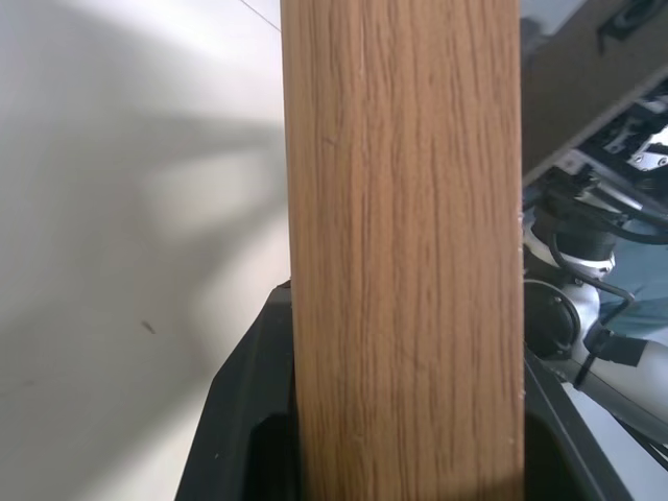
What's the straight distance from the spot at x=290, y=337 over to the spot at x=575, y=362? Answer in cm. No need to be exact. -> 32
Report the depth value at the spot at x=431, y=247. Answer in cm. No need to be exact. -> 5
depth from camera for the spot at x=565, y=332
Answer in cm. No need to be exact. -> 31
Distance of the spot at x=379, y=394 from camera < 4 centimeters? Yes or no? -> no
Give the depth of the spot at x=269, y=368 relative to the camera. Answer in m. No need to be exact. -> 0.07
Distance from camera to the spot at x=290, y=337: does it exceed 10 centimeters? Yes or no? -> no
